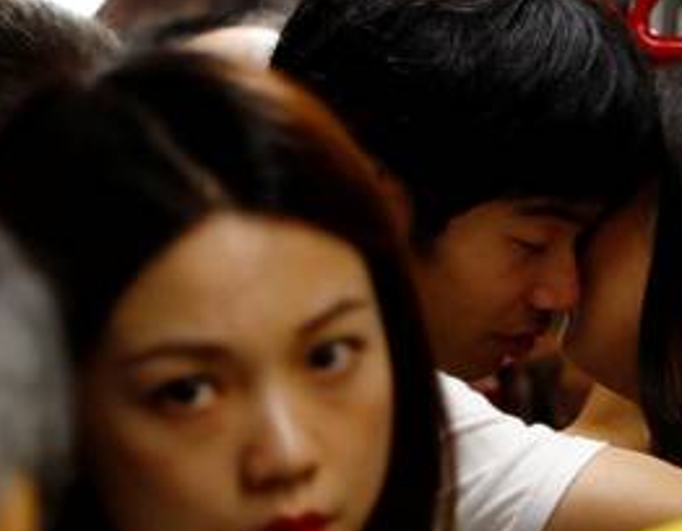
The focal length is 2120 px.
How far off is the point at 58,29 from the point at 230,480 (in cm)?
105

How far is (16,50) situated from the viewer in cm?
203

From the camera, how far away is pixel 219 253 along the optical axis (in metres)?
1.10

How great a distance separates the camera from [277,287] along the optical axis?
1099 millimetres

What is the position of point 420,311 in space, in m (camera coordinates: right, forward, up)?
(0.05, 1.23, -0.03)

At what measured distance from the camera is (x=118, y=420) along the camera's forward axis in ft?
3.62

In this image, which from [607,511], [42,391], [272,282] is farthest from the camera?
[607,511]

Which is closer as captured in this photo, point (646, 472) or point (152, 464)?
point (152, 464)

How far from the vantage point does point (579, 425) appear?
1.90 metres

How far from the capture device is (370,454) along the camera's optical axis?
1157mm

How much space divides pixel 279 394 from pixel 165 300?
0.08 m

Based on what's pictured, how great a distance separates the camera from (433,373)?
1246 millimetres

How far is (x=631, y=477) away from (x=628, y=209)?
0.24 metres

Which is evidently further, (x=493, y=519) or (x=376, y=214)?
(x=493, y=519)

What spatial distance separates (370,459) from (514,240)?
1.59 feet

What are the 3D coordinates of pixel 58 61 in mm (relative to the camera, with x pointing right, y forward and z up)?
(-268, 2001, 194)

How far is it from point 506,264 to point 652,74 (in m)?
0.22

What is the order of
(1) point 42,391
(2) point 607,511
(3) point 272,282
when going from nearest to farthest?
(1) point 42,391, (3) point 272,282, (2) point 607,511

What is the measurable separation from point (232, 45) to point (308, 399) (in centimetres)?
69

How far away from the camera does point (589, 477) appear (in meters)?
1.52

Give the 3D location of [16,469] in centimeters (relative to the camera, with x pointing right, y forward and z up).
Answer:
(-12, 75, -7)

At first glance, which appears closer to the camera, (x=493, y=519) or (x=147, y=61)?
(x=147, y=61)

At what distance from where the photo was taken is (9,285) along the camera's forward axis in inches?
30.0
